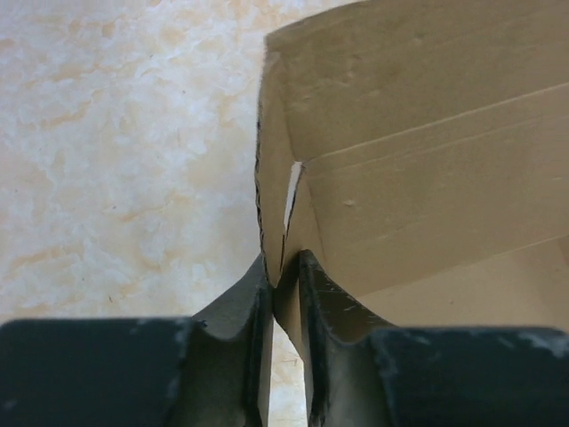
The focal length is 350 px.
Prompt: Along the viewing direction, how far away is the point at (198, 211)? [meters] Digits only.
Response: 0.36

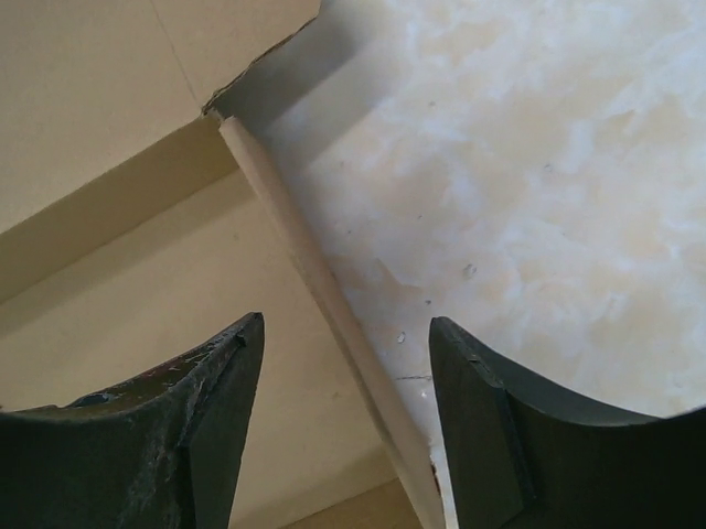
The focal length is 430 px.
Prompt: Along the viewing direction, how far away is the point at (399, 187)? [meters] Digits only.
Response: 0.21

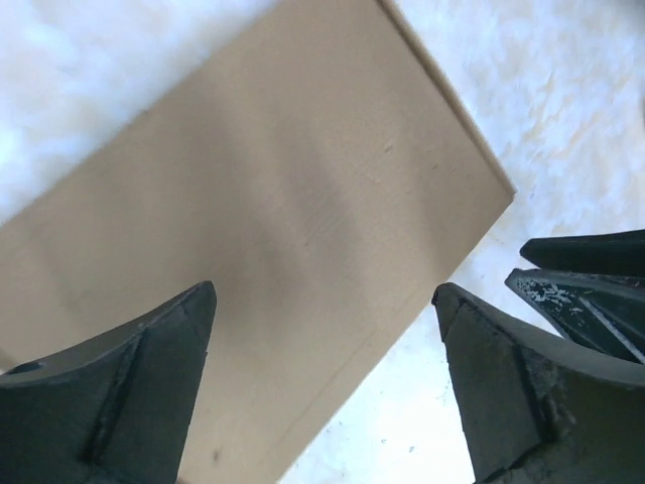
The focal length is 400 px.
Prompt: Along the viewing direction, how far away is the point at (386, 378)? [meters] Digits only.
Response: 0.30

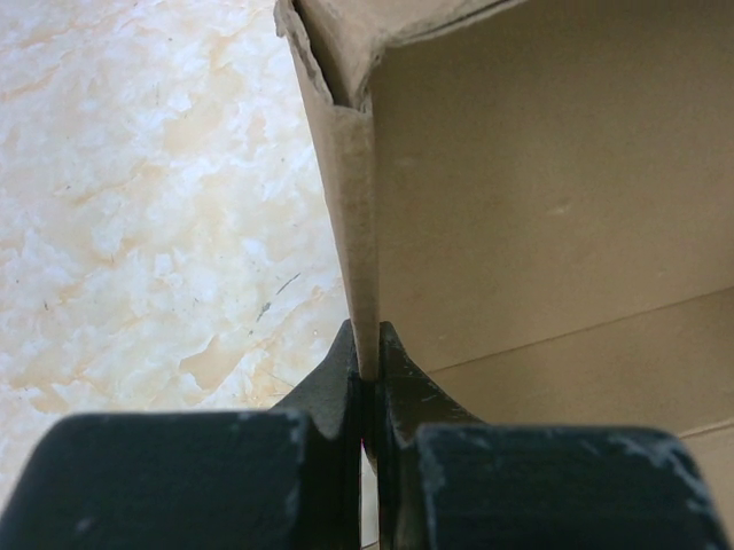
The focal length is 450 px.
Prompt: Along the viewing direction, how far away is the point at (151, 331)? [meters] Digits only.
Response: 0.29

